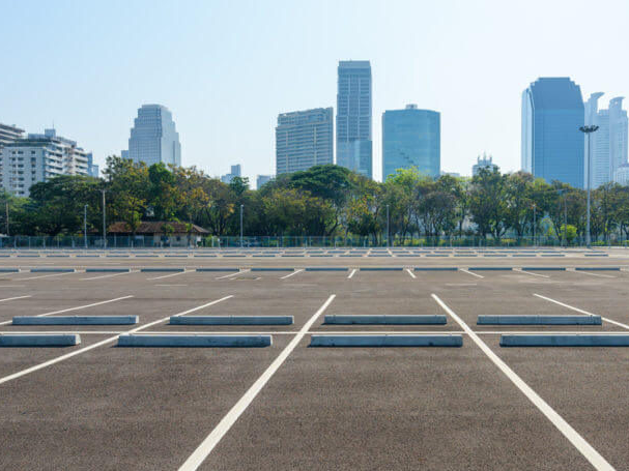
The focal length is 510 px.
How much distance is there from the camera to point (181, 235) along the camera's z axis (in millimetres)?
75494

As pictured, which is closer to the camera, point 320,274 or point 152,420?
point 152,420

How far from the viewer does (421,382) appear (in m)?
5.89

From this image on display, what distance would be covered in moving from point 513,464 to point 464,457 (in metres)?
0.37

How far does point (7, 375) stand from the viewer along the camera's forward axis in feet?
22.5

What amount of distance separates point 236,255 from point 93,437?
1647 inches

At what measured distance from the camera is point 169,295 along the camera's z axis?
597 inches

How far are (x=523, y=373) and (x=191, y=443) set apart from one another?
13.1ft

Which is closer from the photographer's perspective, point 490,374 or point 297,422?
point 297,422

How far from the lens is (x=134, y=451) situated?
438 centimetres

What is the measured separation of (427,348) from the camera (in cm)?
756

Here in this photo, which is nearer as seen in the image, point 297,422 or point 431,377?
point 297,422

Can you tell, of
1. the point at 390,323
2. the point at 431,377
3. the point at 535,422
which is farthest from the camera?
the point at 390,323

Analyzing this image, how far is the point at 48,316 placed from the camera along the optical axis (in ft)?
35.5

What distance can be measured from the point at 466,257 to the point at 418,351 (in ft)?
108

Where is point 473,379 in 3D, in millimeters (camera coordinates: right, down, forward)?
(1901, 1724, 5954)

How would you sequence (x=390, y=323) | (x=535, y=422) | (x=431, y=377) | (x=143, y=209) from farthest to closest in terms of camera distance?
(x=143, y=209) > (x=390, y=323) > (x=431, y=377) > (x=535, y=422)

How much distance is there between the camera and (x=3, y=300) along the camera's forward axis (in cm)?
1464

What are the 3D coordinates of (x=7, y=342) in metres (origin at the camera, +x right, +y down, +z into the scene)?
(-4.63, 1.64, 8.51)

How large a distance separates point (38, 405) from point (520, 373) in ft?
17.6

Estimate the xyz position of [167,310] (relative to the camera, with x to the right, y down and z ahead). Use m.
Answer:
(-3.29, 1.71, 12.22)

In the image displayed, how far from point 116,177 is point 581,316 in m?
77.7

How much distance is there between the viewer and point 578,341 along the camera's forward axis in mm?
7322
